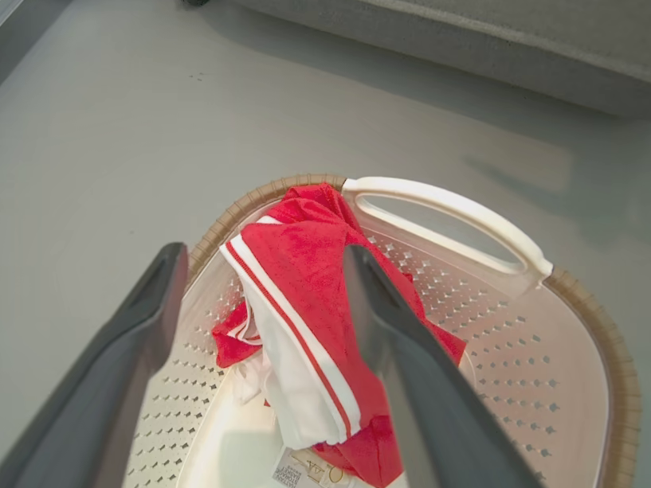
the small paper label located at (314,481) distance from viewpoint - 313 mm
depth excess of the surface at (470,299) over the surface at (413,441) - 206 mm
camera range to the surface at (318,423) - 263 mm
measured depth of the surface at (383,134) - 420 mm
